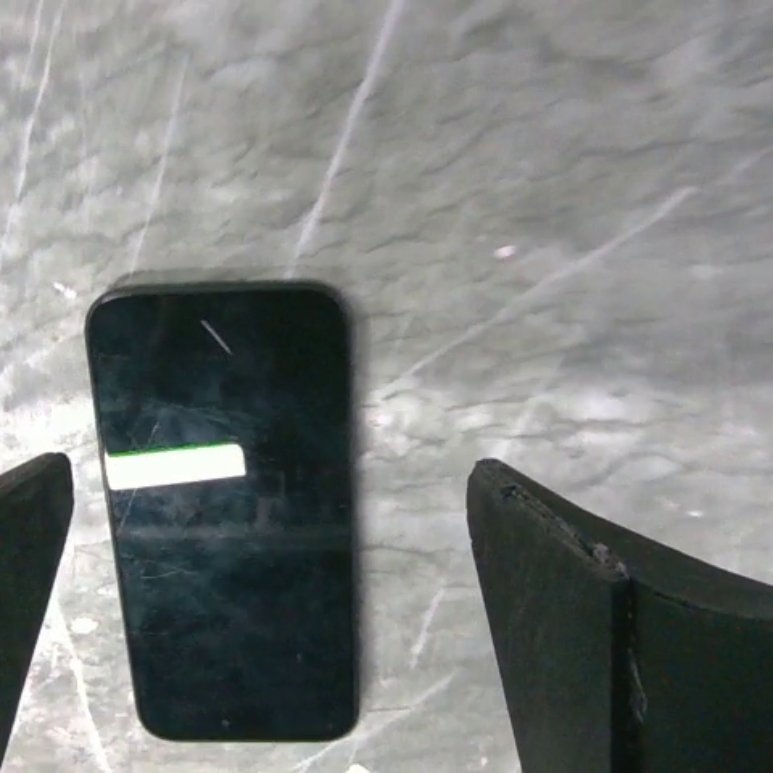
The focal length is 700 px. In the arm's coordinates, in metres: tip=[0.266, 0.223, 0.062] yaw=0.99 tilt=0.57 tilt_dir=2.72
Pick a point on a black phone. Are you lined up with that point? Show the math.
Black phone: pixel (219, 358)
Where the gripper would land: (293, 403)
Gap right in the image ≈ -0.020 m
Gap up in the image ≈ 0.012 m
Image right, in the arm's axes = (cos(yaw), sin(yaw)) = (cos(0.99), sin(0.99)) = (0.549, 0.836)
Image up, in the arm's axes = (-sin(yaw), cos(yaw)) = (-0.836, 0.549)
Move = gap right × image right + gap up × image up = -0.020 × (0.549, 0.836) + 0.012 × (-0.836, 0.549) = (-0.021, -0.010) m
New position = tip + move = (0.266, 0.223) + (-0.021, -0.010) = (0.245, 0.213) m
Distance to move = √((-0.021)² + (-0.010)²) = 0.023 m
Lined up (within 0.02 m)? 0.023 ≥ 0.02, so no
